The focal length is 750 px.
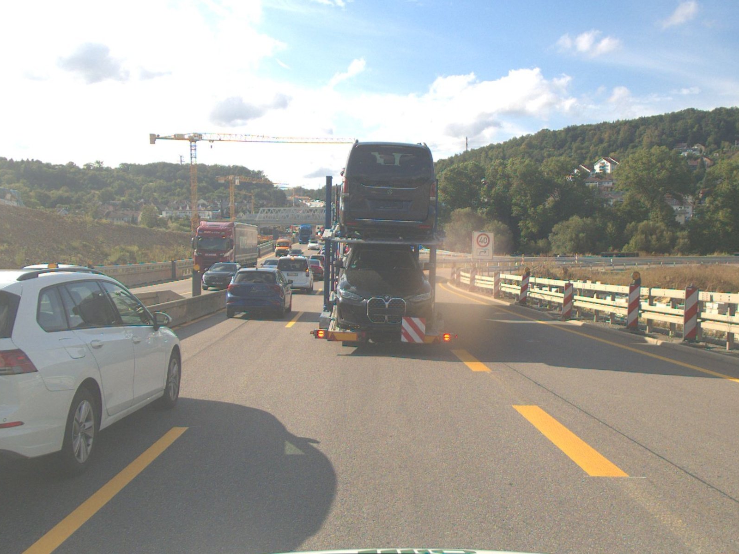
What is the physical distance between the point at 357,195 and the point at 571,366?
4819mm

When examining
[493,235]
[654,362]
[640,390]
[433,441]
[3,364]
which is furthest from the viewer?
[493,235]

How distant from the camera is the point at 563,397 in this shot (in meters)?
9.17

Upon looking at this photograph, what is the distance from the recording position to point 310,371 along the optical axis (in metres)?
11.4

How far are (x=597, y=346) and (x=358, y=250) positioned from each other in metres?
5.42

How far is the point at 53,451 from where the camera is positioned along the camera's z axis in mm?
4810

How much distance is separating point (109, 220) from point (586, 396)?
241 ft

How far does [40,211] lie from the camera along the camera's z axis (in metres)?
60.1

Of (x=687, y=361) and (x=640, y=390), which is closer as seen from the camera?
(x=640, y=390)

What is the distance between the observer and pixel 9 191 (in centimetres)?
6120

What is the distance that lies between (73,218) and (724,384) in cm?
6374

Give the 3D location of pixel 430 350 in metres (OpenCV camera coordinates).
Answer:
(1.13, 1.30, 13.79)

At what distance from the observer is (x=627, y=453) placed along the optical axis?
6502mm

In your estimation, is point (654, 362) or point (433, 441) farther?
point (654, 362)

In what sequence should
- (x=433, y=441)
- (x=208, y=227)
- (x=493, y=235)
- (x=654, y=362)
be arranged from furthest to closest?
(x=208, y=227) → (x=493, y=235) → (x=654, y=362) → (x=433, y=441)

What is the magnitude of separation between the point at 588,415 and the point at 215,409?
4053 millimetres

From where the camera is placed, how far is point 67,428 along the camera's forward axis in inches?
204

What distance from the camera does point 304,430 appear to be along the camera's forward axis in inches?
289

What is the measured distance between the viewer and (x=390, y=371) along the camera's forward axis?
11.3 meters

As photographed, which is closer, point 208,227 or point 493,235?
point 493,235

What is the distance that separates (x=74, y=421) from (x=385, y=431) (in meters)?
2.92

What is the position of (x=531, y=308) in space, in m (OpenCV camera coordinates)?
(5.99, 1.12, 27.43)

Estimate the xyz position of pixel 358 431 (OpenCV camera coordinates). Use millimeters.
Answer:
(-107, 1414, 7173)
